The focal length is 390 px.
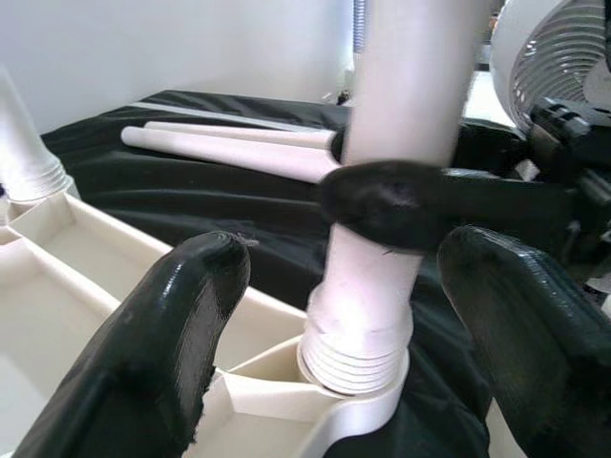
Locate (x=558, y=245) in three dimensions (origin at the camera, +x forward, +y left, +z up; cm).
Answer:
(12.0, -7.8, -0.5)

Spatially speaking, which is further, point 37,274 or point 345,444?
point 37,274

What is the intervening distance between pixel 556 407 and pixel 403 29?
0.102m

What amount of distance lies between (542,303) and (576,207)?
7.3cm

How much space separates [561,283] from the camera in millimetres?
67

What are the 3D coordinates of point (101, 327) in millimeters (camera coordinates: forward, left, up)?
(63, 34, -16)

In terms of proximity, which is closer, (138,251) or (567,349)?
(567,349)

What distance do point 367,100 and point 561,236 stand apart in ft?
0.244

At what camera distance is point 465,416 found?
0.197 meters

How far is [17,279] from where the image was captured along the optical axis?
252 mm

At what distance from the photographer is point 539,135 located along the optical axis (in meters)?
0.153

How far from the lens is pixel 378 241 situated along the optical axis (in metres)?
0.122

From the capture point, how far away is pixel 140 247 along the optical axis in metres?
0.258

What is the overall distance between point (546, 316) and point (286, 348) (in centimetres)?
14.7

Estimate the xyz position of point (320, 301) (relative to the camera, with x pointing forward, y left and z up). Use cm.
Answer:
(17.9, -0.6, -3.4)

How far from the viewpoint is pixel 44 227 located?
0.285 metres

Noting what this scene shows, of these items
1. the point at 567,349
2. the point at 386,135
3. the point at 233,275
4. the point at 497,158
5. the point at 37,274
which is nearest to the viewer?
the point at 567,349

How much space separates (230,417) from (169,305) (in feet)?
0.459

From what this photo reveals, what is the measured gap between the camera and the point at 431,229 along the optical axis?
11.5 cm

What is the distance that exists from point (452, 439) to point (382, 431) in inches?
1.33

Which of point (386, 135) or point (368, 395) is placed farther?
point (368, 395)

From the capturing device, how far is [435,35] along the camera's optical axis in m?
0.111

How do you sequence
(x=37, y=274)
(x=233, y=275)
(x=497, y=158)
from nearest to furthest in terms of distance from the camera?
(x=233, y=275) < (x=497, y=158) < (x=37, y=274)
